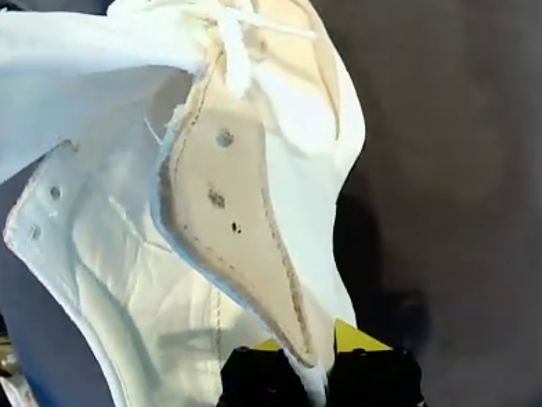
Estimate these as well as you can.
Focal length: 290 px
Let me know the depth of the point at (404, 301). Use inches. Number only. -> 6.4
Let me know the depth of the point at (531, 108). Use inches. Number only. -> 5.8
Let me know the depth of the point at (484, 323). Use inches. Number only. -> 6.0
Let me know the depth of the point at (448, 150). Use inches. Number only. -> 6.3
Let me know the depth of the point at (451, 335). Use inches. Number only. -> 6.1
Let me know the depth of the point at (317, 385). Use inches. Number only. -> 3.0
